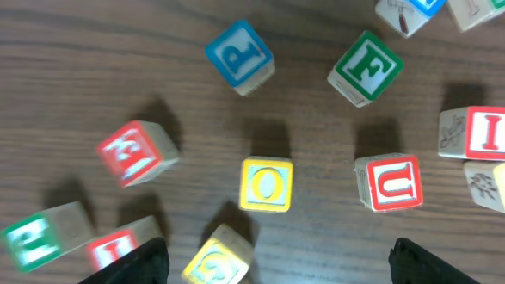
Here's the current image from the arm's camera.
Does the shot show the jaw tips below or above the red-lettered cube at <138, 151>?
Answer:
Below
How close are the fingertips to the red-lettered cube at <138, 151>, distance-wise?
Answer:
11.3 centimeters
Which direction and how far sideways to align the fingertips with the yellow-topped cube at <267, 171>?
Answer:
0.5 centimeters left
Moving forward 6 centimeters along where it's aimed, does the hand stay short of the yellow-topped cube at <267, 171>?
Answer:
Yes
